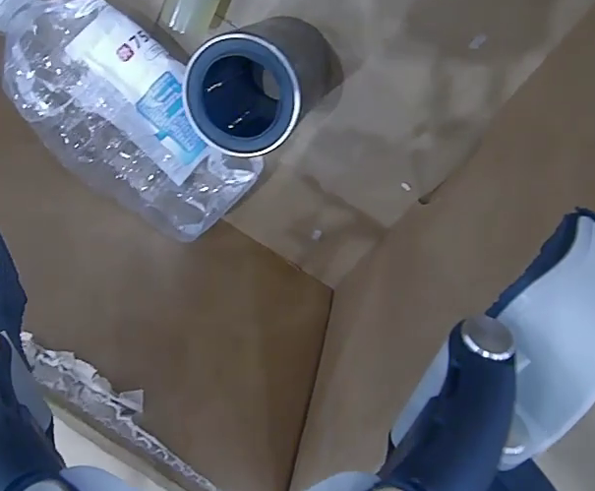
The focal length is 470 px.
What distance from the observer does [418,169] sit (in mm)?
267

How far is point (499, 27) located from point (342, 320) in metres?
0.173

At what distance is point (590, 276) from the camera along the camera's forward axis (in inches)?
3.21

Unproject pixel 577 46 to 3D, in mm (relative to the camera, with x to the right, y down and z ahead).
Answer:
(118, -82, 206)

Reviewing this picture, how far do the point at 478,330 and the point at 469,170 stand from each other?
0.179 metres

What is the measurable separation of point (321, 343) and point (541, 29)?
0.650 feet

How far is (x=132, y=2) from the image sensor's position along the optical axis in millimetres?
242

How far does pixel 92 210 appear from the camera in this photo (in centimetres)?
25.5

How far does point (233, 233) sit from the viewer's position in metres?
0.309

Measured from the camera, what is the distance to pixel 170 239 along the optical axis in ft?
0.903

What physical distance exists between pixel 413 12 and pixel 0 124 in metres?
0.239

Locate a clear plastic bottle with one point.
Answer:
(104,109)

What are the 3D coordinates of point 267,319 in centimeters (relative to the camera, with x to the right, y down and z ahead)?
(-2.0, 4.5, 28.1)

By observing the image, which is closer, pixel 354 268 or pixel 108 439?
pixel 108 439

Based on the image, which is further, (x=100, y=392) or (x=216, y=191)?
(x=216, y=191)

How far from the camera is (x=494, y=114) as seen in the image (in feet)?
0.797

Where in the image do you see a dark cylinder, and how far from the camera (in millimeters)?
(250, 89), 226 millimeters

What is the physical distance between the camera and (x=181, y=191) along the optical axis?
0.258 m

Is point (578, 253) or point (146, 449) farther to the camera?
point (146, 449)
